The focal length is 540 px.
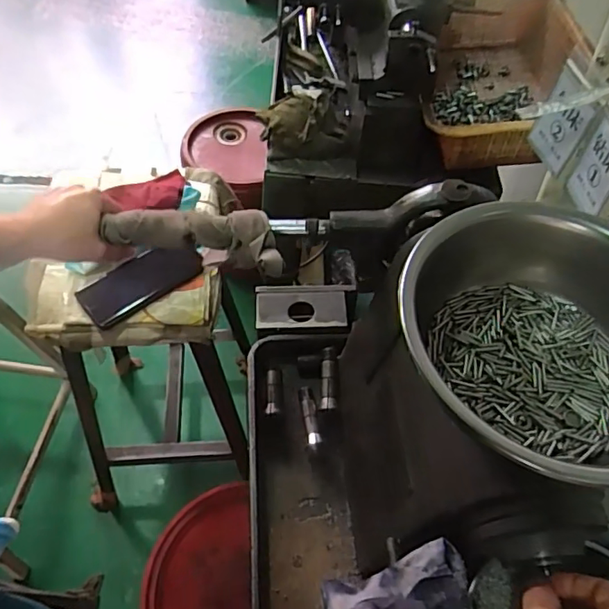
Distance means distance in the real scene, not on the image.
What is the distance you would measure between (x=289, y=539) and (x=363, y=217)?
0.33 meters

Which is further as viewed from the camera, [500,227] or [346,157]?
[346,157]

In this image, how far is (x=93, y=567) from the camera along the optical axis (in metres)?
1.12

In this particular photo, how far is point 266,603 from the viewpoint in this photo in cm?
52.3

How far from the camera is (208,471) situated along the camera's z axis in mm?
1251

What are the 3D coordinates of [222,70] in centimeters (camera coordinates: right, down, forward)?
(-33.3, -95.6, 222.2)

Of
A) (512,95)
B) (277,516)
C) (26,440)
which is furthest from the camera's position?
(26,440)

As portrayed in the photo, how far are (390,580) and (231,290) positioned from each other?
0.94 meters

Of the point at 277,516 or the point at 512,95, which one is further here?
the point at 512,95

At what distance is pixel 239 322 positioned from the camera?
1245 millimetres

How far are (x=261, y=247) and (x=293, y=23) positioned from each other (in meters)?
0.80

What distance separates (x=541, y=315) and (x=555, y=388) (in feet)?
0.18

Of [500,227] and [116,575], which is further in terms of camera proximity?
[116,575]

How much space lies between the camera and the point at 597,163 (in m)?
0.53

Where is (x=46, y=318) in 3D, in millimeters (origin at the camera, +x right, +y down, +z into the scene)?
(-329, 17, 695)

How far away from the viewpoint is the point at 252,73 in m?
2.14

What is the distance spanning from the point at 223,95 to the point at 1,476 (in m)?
1.59

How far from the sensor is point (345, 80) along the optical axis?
103.9cm

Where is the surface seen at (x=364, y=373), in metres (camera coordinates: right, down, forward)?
(0.059, 0.068, 0.537)

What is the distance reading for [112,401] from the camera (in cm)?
132.9

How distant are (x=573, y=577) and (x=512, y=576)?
0.219ft

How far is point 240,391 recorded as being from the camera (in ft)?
4.64

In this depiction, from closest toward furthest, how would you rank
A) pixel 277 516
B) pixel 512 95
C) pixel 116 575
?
1. pixel 277 516
2. pixel 512 95
3. pixel 116 575
